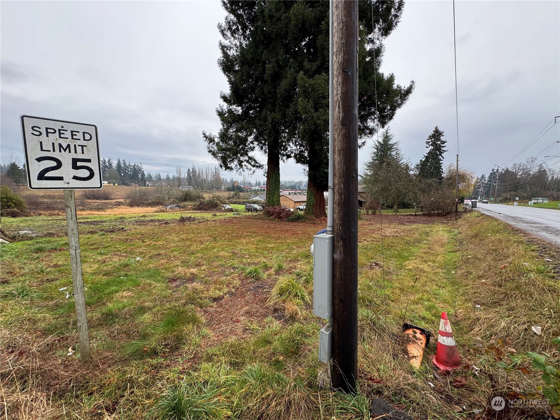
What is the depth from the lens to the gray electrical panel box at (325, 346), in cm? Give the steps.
Edge pixels: (326, 325), (325, 363)
Actual size across the view ≈ 31.3 cm
Size in the image = √((326 − 325)² + (363 − 325)²) = 38 px
Focal length ≈ 220 px
Distance from the camera = focal length × actual size / size in the image = 220 × 31.3 / 38 = 181.2 cm
